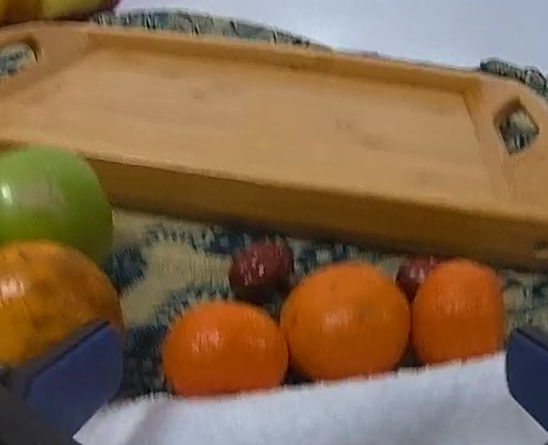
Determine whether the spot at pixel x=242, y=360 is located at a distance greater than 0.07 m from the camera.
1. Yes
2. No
1
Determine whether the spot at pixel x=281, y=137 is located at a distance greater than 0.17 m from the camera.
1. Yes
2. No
1
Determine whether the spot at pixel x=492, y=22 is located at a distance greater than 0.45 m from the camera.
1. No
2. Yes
2
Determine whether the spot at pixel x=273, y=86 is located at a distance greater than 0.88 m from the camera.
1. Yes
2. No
2
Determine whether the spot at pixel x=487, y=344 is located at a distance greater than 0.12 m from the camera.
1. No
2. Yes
2
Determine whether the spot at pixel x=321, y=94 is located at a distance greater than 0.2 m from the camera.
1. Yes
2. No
1
